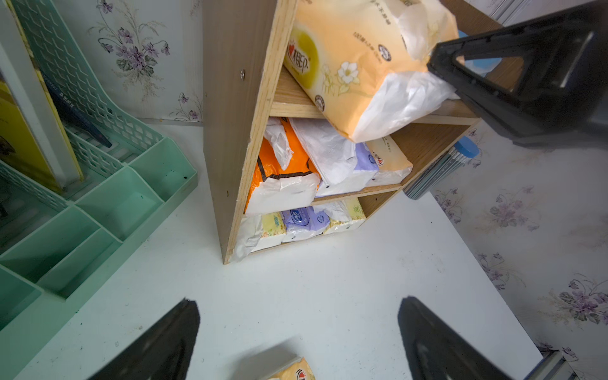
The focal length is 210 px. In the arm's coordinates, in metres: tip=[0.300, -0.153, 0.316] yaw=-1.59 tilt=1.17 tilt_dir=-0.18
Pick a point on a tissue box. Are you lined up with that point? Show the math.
Tissue box: at (273, 235)
Spot straight below the gripper: (229, 350)
Offset right in the image ≈ 0.038 m
Offset up in the image ≈ 0.152 m
Image right, in the arm's axes = (cos(yaw), sin(yaw)) = (cos(-1.59), sin(-1.59)) = (-0.019, -1.000)
Image up, in the arm's axes = (-sin(yaw), cos(yaw)) = (1.000, -0.019)
Move = offset right × image right + offset up × image up = 0.038 × (-0.019, -1.000) + 0.152 × (1.000, -0.019) = (0.151, -0.041) m
Target = tip + move = (0.300, -0.153) + (0.151, -0.041) = (0.451, -0.194) m
Length of the move = √(0.151² + (-0.041)²) = 0.156 m
Lined up (within 0.02 m)? 0.156 ≥ 0.02, so no
